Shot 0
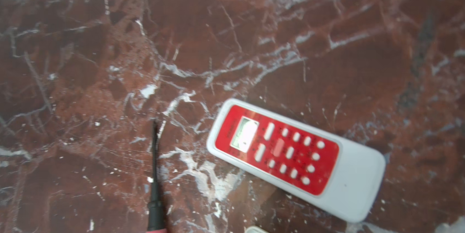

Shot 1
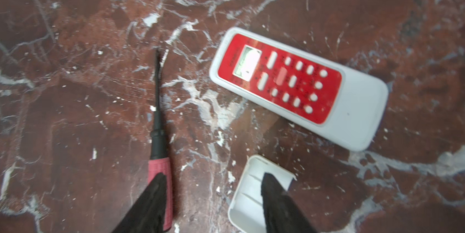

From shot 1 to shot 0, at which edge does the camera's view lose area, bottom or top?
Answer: Bottom
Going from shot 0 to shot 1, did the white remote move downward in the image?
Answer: No
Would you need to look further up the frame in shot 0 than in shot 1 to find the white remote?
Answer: No
